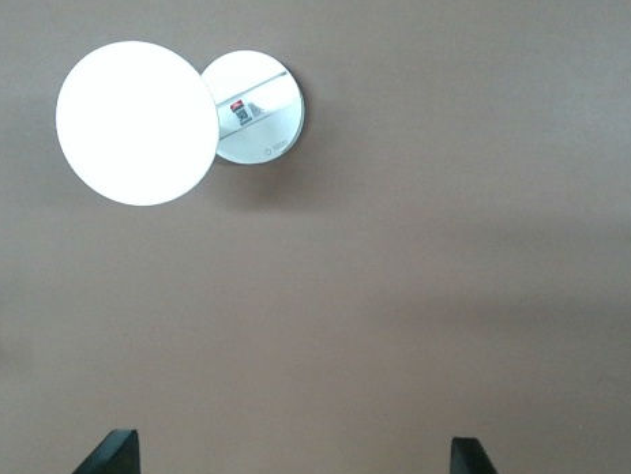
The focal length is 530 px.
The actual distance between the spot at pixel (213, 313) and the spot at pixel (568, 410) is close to 0.462 meters.
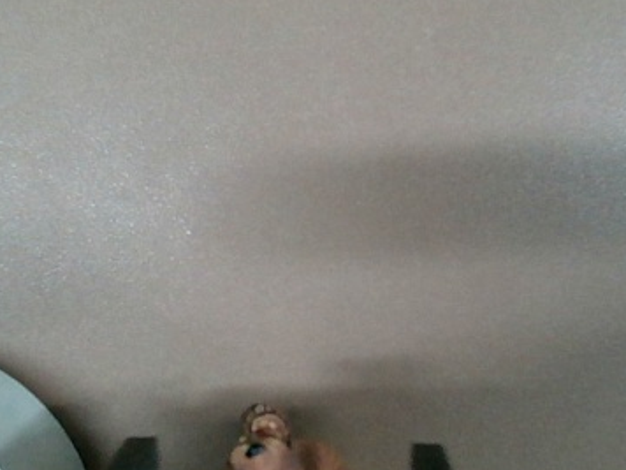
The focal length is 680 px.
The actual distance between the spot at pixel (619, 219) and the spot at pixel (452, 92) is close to 0.060 meters.
